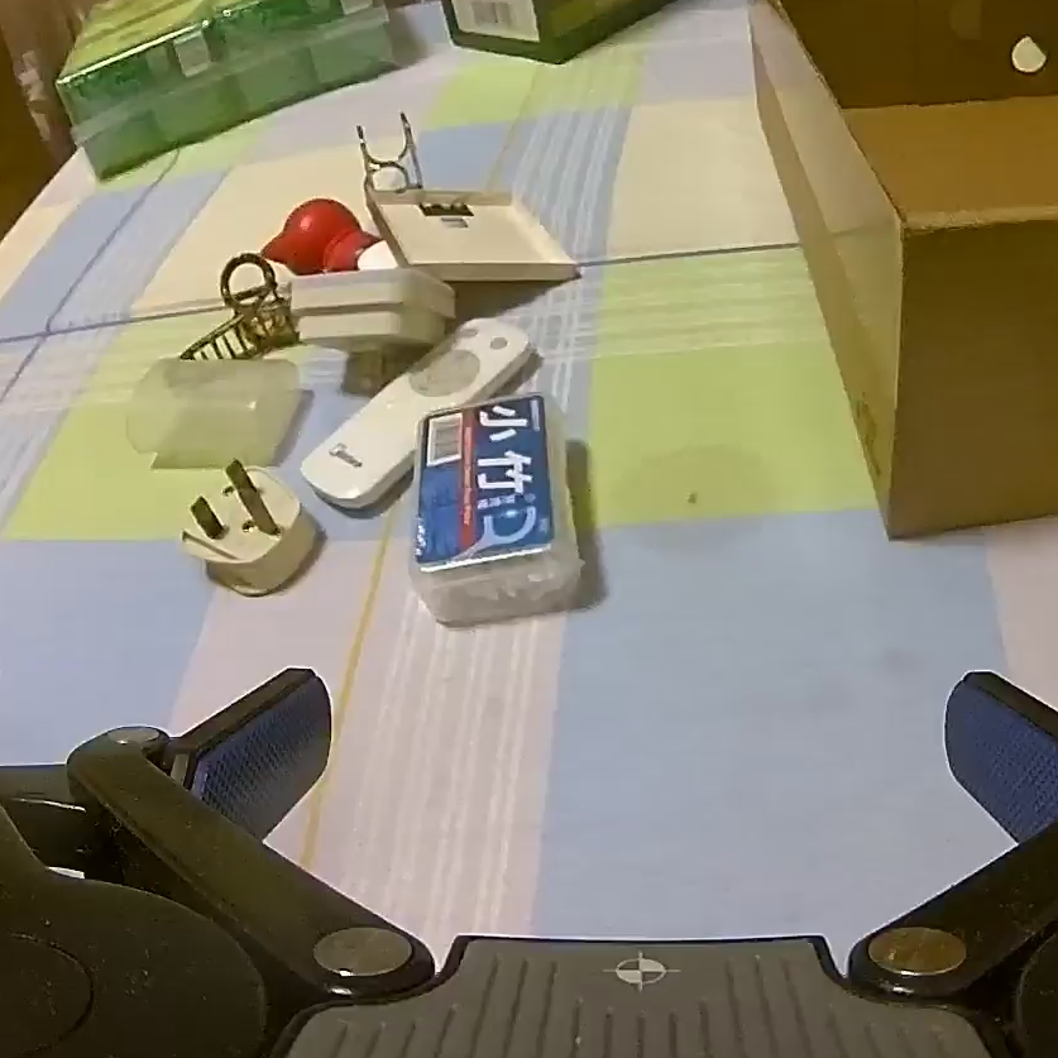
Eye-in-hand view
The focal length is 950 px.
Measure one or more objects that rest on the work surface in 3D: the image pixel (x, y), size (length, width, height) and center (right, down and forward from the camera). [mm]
- clear plastic container: [494, 537]; [79, 55, 30]; [-10, -5, 343] mm
- white plug adapter: [252, 534]; [52, 45, 33]; [-113, 0, 366] mm

